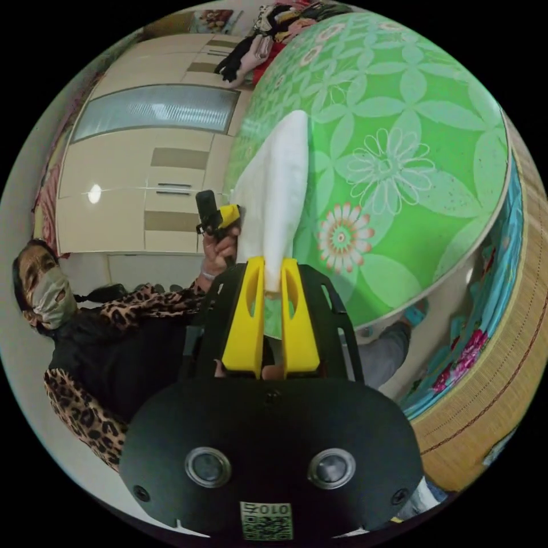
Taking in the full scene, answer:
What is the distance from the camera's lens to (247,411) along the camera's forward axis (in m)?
0.041

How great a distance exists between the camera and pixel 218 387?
46 millimetres

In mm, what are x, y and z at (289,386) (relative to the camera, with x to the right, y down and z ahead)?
(5, 37, 48)

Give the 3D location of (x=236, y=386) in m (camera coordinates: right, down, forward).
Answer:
(-0.013, 0.037, 0.047)

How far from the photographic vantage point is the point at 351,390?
4.5 cm

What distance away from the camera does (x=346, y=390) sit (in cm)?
4.5

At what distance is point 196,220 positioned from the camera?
1.044 meters

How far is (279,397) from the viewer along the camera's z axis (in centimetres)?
4.5

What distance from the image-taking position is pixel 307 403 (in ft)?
0.141

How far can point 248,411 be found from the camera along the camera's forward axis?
0.041 metres

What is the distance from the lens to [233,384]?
4.8cm
